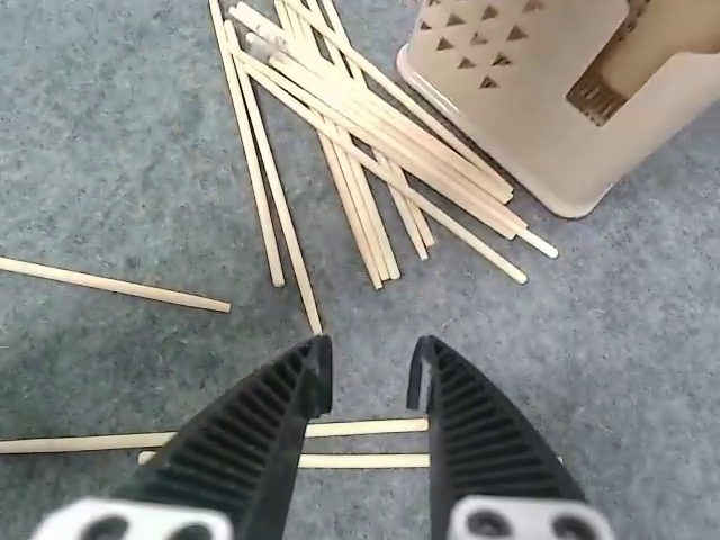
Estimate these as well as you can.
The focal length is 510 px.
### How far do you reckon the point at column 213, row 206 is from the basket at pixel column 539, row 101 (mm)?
approx. 174 mm

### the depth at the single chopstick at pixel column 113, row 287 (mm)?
approx. 250 mm

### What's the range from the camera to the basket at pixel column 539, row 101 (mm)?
approx. 243 mm

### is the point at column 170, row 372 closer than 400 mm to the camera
yes

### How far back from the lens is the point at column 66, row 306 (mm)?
approx. 245 mm

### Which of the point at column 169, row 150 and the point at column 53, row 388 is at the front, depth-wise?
the point at column 53, row 388

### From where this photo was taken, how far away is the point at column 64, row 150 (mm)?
approx. 272 mm

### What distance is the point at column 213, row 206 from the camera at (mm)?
approx. 272 mm

